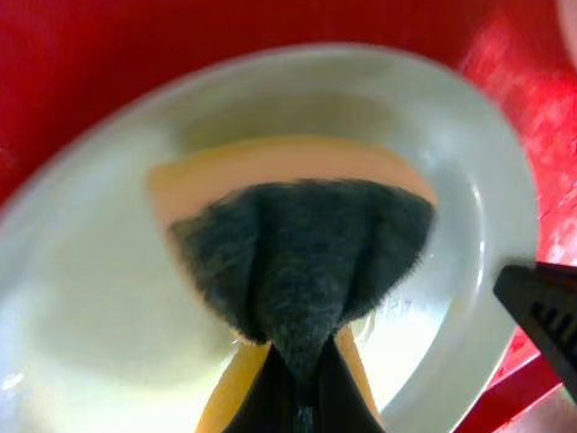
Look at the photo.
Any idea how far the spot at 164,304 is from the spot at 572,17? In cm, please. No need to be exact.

~16cm

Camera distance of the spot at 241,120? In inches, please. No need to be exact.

~4in

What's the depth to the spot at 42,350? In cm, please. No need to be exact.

~10cm

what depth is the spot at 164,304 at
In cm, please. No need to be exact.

~11cm

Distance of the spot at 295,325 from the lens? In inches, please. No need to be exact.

~3in

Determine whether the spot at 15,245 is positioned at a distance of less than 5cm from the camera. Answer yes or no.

no

